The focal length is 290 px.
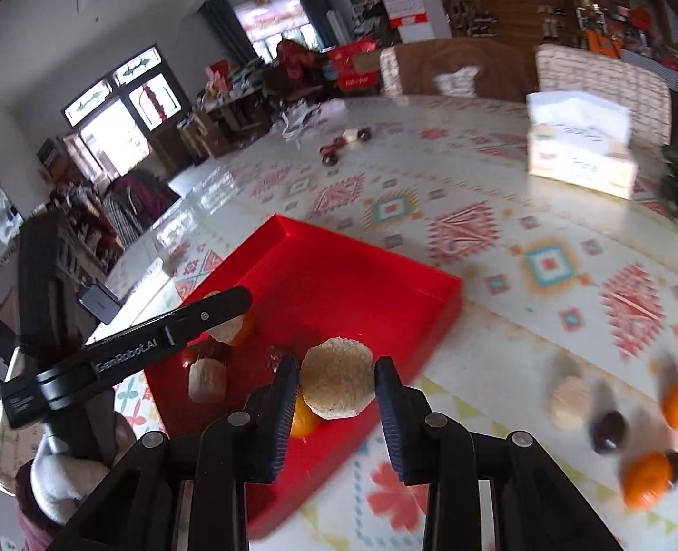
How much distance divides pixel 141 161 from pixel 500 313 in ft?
17.212

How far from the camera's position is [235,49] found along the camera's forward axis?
399.3 cm

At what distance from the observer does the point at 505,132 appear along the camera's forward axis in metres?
0.367

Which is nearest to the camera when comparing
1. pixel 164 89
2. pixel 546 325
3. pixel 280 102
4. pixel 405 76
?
pixel 546 325

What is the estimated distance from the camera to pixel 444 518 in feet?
0.135

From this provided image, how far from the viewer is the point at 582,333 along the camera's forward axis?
0.156 meters

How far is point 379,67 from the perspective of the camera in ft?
6.894

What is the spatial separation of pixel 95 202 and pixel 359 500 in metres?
4.223

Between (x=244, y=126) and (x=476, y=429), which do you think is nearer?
(x=476, y=429)

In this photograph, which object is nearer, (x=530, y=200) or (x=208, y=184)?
(x=530, y=200)

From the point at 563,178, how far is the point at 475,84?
569mm

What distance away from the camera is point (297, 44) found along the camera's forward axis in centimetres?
259.9

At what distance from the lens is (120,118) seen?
3.215 metres

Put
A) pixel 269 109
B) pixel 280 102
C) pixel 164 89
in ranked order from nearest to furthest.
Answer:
pixel 280 102 < pixel 269 109 < pixel 164 89

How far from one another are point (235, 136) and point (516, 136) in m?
4.282

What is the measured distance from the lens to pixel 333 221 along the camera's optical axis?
1.125 ft

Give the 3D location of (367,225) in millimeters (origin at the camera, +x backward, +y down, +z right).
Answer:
(-318, -55, 31)

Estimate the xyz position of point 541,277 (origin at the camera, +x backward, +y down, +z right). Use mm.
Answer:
(-198, 0, 167)

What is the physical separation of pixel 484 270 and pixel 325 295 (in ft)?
0.466

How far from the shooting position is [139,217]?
95.7cm

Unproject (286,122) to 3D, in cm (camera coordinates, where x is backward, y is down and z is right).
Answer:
(-68.8, -40.3, -13.7)

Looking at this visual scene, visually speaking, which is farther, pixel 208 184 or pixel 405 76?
pixel 405 76

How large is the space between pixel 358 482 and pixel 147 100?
5.518 meters
